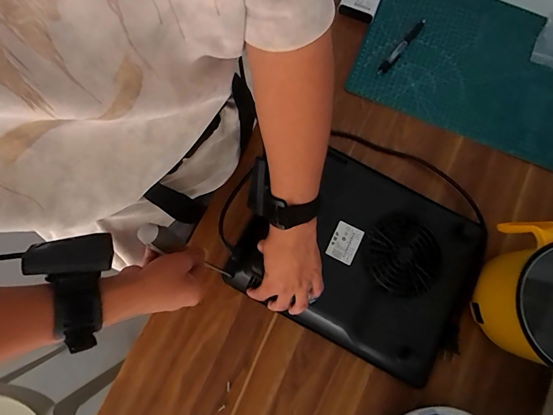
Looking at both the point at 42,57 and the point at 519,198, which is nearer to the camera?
the point at 42,57

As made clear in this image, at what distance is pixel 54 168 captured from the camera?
246mm

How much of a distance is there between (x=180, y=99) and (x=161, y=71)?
24mm

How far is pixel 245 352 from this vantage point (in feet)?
1.76

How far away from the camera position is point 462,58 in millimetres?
662

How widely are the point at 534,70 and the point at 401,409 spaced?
644 mm

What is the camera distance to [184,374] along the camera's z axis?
1.720 feet

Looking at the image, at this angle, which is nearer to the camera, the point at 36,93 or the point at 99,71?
the point at 36,93

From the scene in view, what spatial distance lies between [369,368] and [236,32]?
0.49 meters

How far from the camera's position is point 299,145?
0.30 metres

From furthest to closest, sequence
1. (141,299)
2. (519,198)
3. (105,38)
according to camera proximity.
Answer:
(519,198) > (141,299) > (105,38)

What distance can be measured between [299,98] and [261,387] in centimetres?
43.6

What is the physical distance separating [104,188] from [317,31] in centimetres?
20.2

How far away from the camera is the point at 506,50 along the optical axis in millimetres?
663

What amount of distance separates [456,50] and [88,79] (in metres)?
0.68

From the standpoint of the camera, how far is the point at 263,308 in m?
0.55

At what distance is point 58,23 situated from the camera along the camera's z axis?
0.19 meters

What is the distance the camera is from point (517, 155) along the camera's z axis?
620mm

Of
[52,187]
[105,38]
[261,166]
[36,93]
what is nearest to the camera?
[36,93]

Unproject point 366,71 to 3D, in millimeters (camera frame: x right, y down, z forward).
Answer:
(165, -250, 641)

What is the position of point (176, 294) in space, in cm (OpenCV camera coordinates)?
(-10.7, 9.3, 37.5)

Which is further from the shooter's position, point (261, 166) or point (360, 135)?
point (360, 135)

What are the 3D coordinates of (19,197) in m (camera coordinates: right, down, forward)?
(-0.168, -0.007, 0.229)
